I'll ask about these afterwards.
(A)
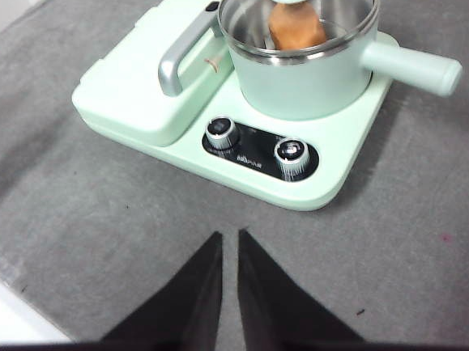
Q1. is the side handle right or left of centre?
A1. right

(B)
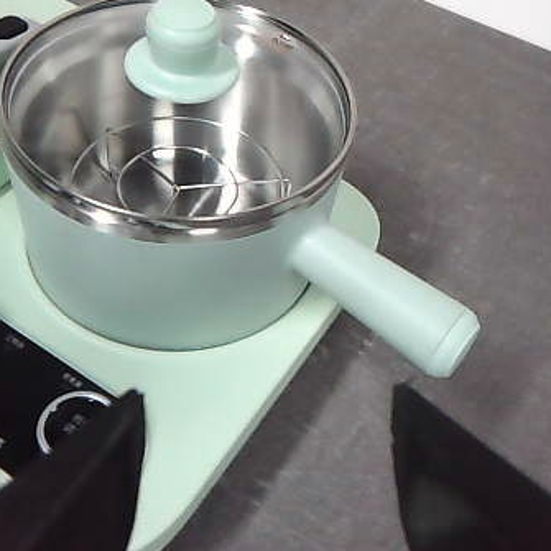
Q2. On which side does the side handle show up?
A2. right

